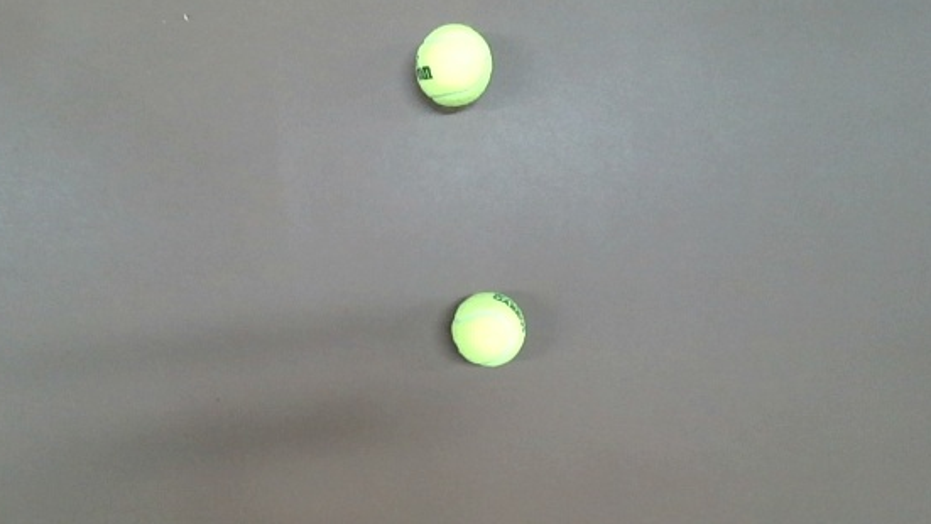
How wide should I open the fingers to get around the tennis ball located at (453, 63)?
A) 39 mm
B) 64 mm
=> B)
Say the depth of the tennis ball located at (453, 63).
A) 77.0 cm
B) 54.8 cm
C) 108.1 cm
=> B)
